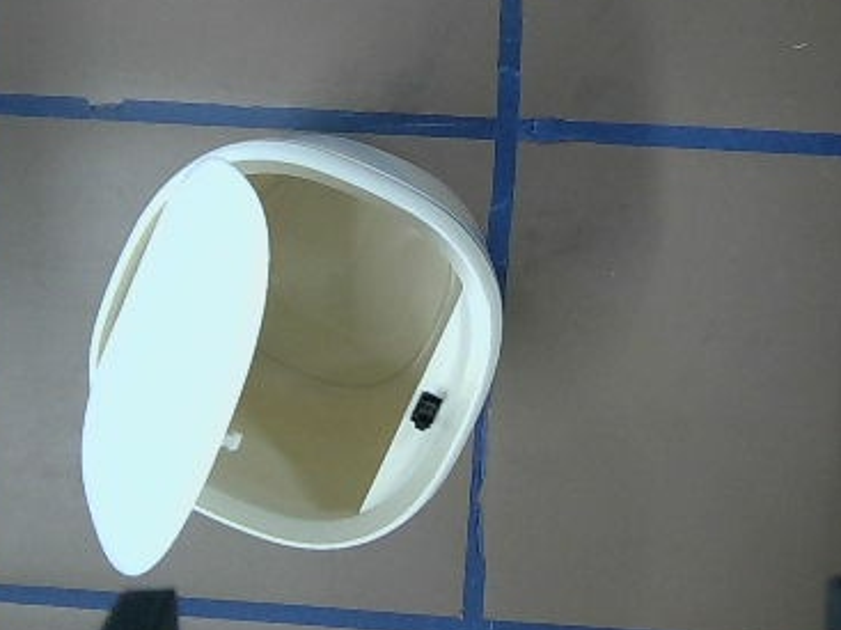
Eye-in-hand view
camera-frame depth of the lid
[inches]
Approximately 12.6 inches.
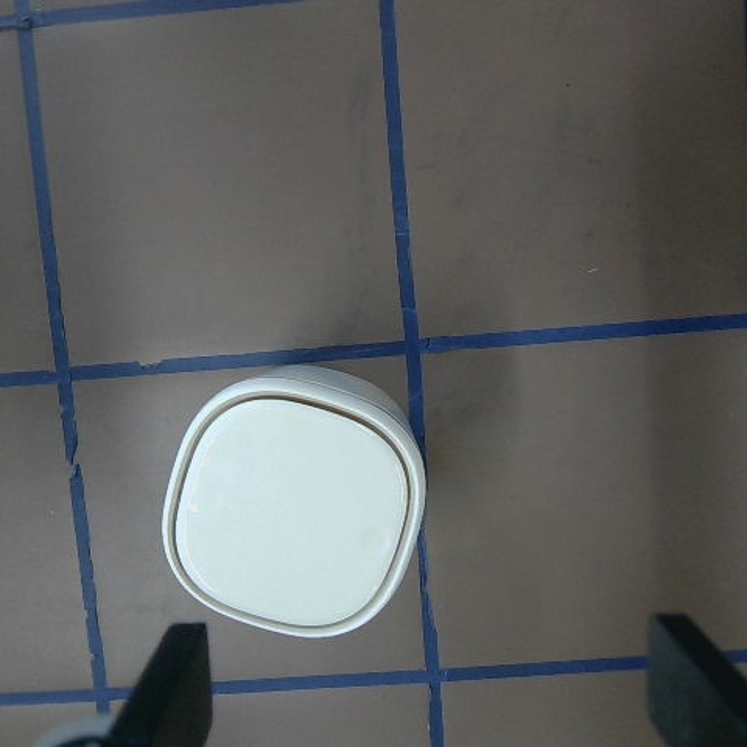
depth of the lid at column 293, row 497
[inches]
Approximately 14.5 inches.
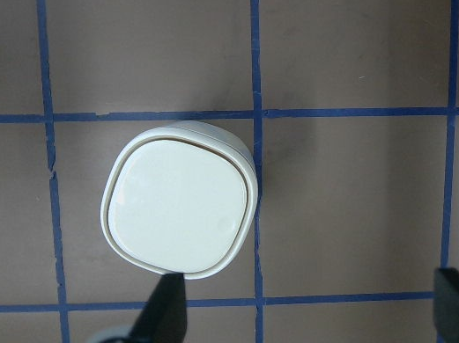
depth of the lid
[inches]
Approximately 14.1 inches.
